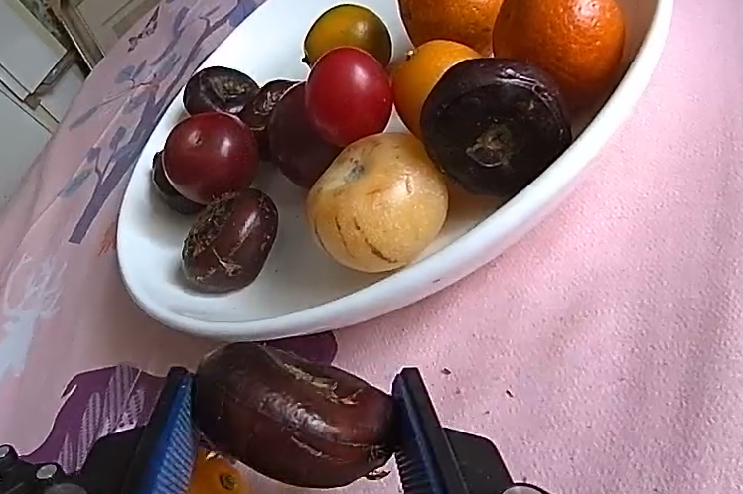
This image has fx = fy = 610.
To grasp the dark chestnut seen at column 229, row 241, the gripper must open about 30 mm.
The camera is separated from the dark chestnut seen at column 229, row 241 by 215 mm.
